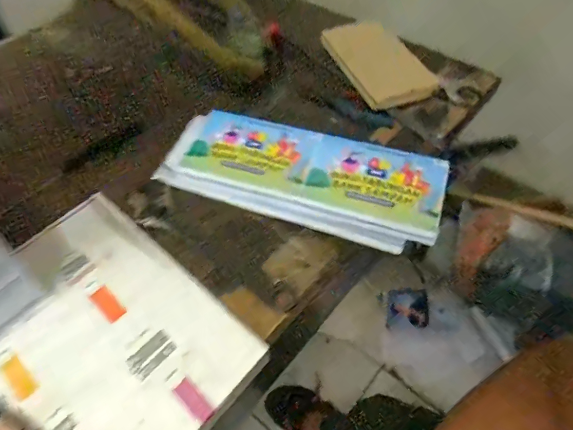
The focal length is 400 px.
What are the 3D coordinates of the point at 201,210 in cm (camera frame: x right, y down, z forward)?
(-9.9, -0.6, 46.8)

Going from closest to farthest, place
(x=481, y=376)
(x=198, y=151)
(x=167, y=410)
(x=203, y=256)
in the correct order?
(x=167, y=410)
(x=203, y=256)
(x=198, y=151)
(x=481, y=376)

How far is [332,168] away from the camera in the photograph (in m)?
0.477

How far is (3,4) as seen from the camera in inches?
25.57

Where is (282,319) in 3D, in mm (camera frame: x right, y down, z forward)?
(-4, 102, 399)

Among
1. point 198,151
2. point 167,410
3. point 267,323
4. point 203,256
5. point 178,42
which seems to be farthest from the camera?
point 178,42

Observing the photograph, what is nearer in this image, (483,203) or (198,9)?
(198,9)

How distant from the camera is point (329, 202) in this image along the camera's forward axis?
1.506 ft

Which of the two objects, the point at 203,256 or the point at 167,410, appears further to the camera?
the point at 203,256

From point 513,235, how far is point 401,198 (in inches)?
27.60

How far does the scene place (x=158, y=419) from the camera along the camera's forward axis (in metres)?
0.350

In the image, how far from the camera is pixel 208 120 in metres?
0.532

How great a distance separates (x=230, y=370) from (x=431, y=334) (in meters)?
0.818

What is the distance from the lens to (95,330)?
394 millimetres

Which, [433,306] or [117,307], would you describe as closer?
[117,307]

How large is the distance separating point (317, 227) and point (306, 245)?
0.077 feet

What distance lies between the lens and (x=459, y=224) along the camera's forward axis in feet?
3.439

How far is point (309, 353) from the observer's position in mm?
1134

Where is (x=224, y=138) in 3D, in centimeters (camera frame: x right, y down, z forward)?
(-7.7, -9.6, 50.6)

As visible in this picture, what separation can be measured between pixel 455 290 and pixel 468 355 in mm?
161

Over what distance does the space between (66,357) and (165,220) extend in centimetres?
16.5

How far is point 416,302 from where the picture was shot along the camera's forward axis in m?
1.061

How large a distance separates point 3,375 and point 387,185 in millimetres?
423
